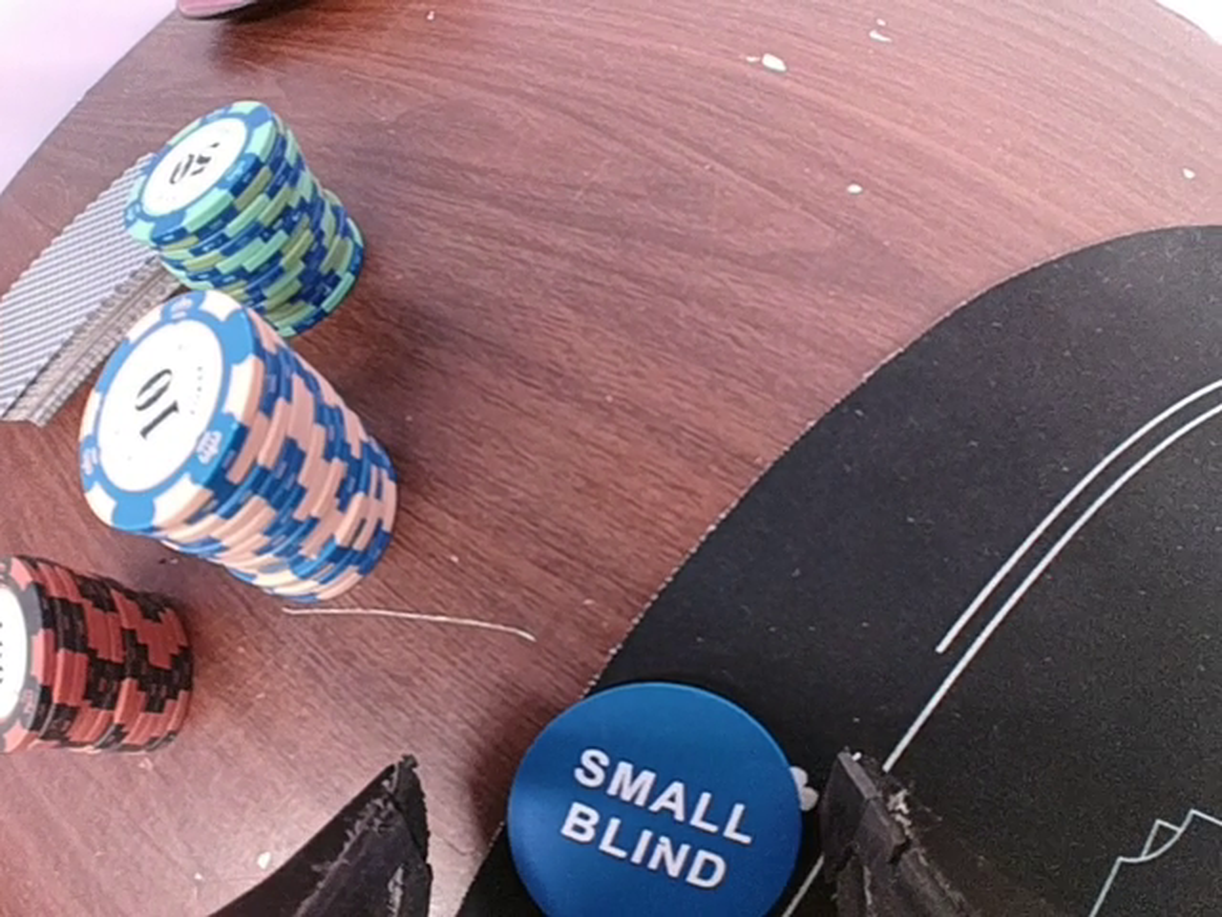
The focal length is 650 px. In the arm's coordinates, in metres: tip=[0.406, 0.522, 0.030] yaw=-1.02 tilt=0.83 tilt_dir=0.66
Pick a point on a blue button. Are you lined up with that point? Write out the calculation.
Blue button: at (655, 807)
Going straight down, the gripper lands at: (630, 801)
Error right in the picture ≈ 0.004 m
Error up in the picture ≈ -0.001 m
Picture right, in the arm's axes = (cos(yaw), sin(yaw)) = (cos(-1.02), sin(-1.02)) = (0.523, -0.852)
Picture up, in the arm's axes = (-sin(yaw), cos(yaw)) = (0.852, 0.523)
Move = error right * picture right + error up * picture up = 0.004 * (0.523, -0.852) + (-0.001) * (0.852, 0.523) = (0.001, -0.004) m
Target = tip + move = (0.406, 0.522) + (0.001, -0.004) = (0.407, 0.518) m
Distance to move = sqrt(0.001^2 + (-0.004)^2) = 0.004 m
Lined up (within 0.02 m)? 0.004 < 0.02, so yes
